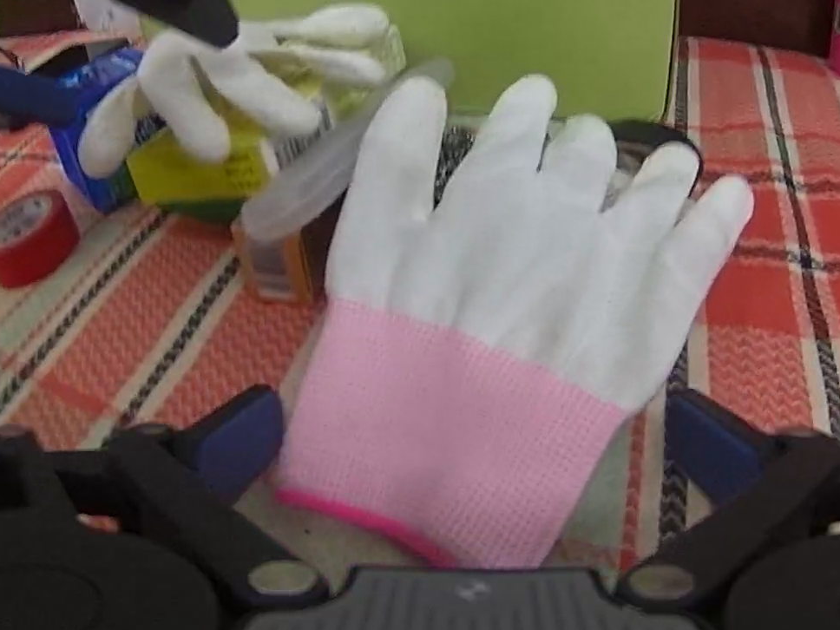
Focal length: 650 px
Input: Which way should a virtual pan shift the view, right or left, so that the red tape roll at (28, 239) drifts toward the centre?
Output: left
Input: A hand sweeping in sideways from the left side of the frame would come level with which one first, the red tape roll at (28, 239) or the pink-cuffed glove at (495, 330)?
Output: the red tape roll
Input: If a claw at its widest opening fit the red tape roll at (28, 239) with no room to spare, could it pick up the pink-cuffed glove at (495, 330)?
Output: no
